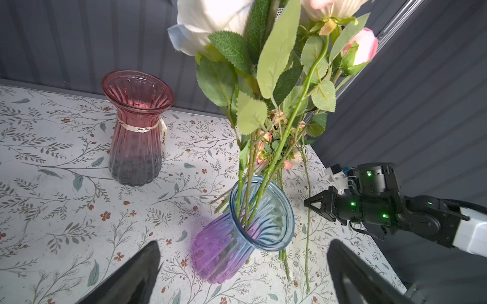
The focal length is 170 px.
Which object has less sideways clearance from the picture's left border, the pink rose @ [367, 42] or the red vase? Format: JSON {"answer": "the red vase"}
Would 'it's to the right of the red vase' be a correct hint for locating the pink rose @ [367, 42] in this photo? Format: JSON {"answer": "yes"}
